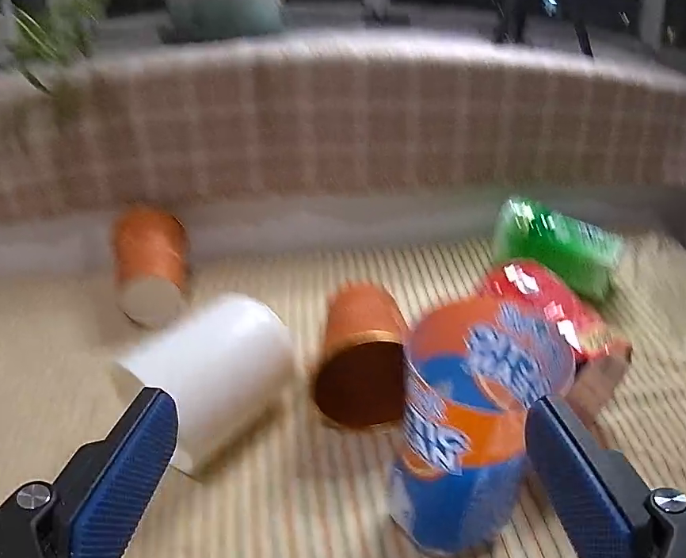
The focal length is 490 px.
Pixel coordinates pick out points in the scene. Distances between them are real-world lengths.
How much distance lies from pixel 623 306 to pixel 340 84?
1.073ft

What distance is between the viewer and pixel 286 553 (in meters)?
0.226

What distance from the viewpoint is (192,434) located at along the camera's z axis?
0.237 meters

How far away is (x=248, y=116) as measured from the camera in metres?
0.403

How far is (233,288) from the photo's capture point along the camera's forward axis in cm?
42.7

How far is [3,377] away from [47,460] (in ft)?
0.337

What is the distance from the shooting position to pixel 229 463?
274 millimetres

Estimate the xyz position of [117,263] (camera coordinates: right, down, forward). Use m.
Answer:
(-0.188, -0.012, 0.377)

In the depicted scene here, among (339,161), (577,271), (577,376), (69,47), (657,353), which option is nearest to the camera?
(577,376)

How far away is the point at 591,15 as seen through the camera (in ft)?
3.785

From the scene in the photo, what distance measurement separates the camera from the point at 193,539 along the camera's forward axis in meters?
0.228

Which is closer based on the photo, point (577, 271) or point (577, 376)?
point (577, 376)

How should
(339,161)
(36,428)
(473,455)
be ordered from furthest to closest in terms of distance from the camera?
(339,161) > (36,428) > (473,455)

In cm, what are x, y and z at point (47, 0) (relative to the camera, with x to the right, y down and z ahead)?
(-66.5, -61.7, 81.2)

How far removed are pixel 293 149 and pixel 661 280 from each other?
39.0 cm

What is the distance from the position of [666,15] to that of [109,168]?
5.293ft

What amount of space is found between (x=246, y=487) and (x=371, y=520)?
0.074m

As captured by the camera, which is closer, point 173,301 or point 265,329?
point 265,329

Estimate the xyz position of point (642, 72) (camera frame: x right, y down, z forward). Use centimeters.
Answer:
(35.5, -24.3, 46.3)

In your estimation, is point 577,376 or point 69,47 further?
point 69,47

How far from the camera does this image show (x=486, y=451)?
17.3 centimetres

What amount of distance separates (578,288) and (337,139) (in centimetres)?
25.6

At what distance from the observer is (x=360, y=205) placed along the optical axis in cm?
47.1
